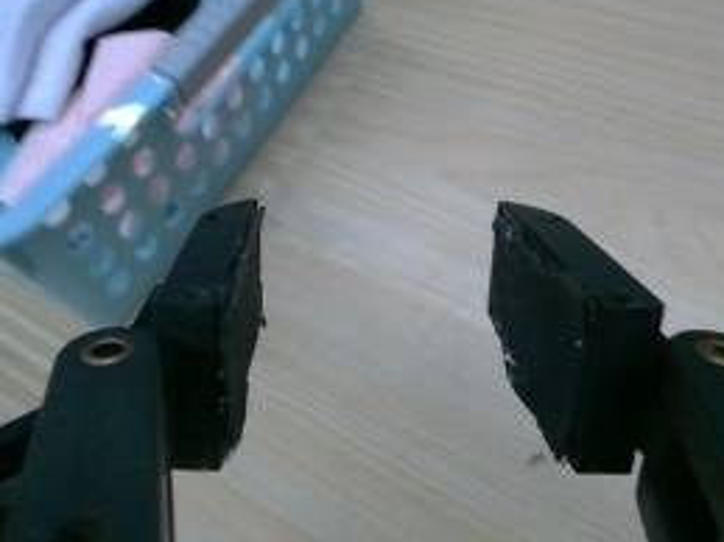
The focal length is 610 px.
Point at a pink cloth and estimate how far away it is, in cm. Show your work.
Position in the image: (129, 48)
Endpoints: (0, 178), (146, 32)
Size in the image = √((146 − 0)² + (178 − 32)²) = 206 px
Real size ≈ 8.3 cm
Depth = focal length × real size ÷ size in the image = 610 × 8.3 ÷ 206 = 24.6 cm
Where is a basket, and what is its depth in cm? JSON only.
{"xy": [88, 238], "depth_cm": 17.7}
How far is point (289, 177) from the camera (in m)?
0.245
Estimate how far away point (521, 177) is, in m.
0.233
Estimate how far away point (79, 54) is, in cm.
25.6
